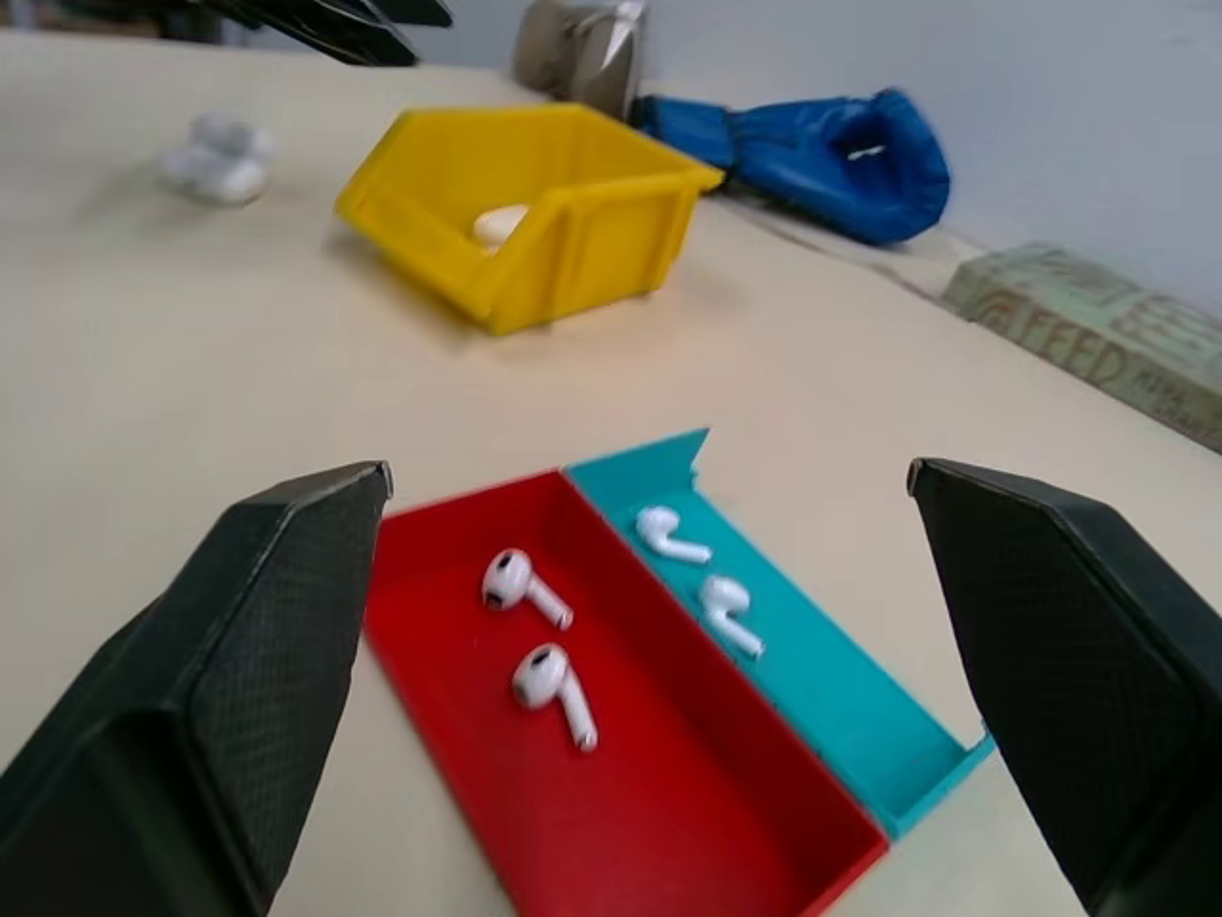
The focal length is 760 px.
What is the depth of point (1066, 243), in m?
0.685
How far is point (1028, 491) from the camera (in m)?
0.078
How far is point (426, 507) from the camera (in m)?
0.238
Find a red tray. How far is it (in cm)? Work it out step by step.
Location: (701, 810)
Opposite edges: (473, 830), (700, 630)
Size in the image = √((700 - 473)² + (830 - 630)²) = 303 px
True size ≈ 8.4 cm
Depth = focal length × true size / size in the image = 760 × 8.4 / 303 = 21.1 cm
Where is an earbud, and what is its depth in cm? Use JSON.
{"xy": [545, 677], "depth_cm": 22.4}
